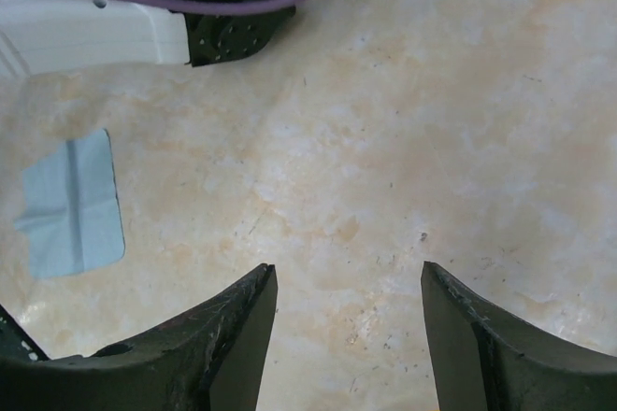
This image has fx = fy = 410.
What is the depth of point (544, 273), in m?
0.26
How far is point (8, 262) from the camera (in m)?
0.43
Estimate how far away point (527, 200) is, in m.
0.27
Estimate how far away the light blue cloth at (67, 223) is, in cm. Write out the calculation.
True size ≈ 13.2 cm
Edges: (57, 149), (75, 273)
Size in pixels = √((75 − 57)² + (273 − 149)²) = 125 px
Distance from the camera = focal length × true size ÷ size in pixels = 410 × 13.2 ÷ 125 = 43.3 cm
